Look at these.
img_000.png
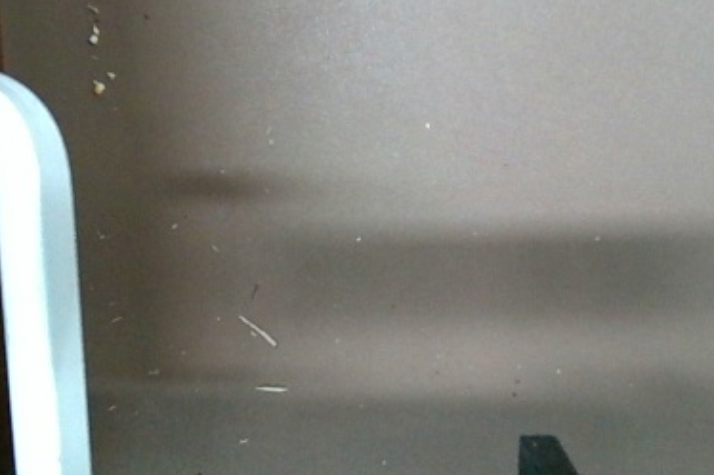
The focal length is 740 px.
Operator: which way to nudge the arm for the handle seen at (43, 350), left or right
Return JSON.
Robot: {"estimate": "left"}
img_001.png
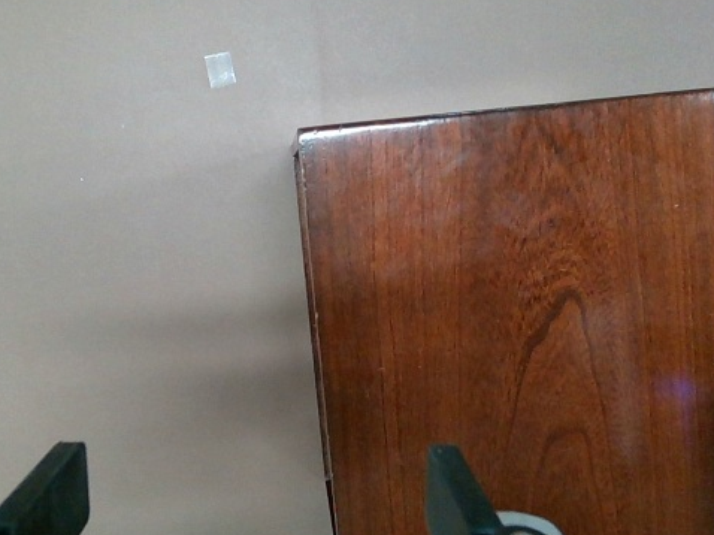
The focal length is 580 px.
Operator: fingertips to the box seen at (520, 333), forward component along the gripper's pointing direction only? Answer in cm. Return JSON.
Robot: {"estimate_cm": 19.1}
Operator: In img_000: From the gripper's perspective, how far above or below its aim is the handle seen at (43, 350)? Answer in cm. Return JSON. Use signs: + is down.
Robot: {"down_cm": -4.1}
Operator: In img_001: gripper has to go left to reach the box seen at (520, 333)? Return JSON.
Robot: {"estimate": false}
